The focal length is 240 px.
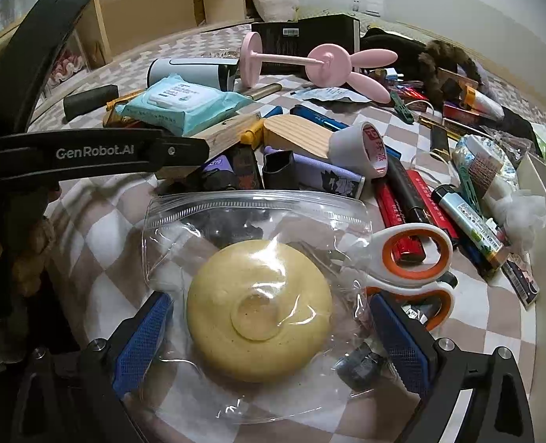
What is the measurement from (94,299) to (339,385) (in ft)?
0.469

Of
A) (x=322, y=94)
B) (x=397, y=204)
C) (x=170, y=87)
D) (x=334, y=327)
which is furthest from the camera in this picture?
(x=322, y=94)

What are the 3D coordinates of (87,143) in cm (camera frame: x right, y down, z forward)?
(-6.8, -2.9, 6.7)

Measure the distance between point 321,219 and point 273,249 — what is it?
0.108 ft

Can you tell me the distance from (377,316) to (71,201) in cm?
24.7

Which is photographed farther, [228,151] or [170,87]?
[170,87]

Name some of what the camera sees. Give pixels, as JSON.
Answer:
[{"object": "clear bag", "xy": [258, 269]}]

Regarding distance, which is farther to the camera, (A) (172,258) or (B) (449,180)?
(B) (449,180)

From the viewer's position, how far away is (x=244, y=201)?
0.119 metres

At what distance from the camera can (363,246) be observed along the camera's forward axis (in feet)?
0.374

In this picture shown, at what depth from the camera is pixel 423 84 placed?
0.300 m

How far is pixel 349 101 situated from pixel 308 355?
280 mm

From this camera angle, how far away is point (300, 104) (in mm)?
289

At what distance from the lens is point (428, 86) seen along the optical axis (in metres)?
0.295

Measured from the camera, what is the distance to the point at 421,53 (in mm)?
274

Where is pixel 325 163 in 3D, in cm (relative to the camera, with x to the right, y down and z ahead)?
(3.7, -4.2, 16.7)

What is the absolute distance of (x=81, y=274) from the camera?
4.88 inches

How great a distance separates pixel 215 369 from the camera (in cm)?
7.9
